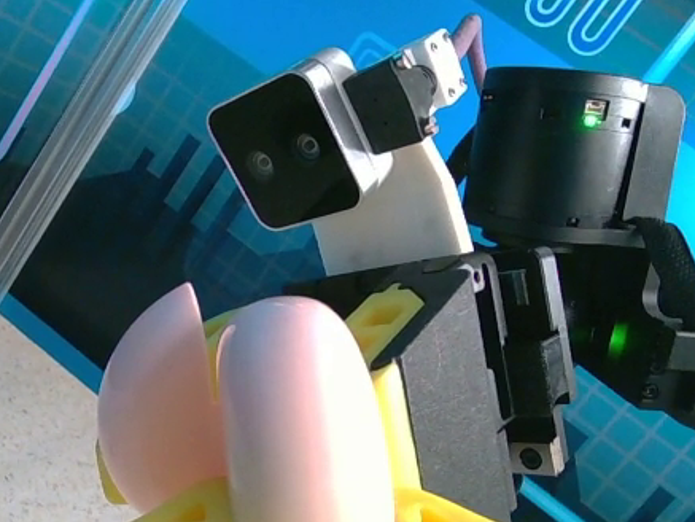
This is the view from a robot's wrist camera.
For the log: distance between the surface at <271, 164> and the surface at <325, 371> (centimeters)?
11.4
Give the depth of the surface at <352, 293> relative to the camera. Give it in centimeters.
18.1
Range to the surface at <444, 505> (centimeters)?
8.1
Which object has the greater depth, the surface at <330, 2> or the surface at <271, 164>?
surface at <330, 2>
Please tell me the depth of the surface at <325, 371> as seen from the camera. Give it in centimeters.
7.6
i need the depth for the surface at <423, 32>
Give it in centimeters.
69.5
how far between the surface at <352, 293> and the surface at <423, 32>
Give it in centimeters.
58.0
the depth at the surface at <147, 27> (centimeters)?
71.4
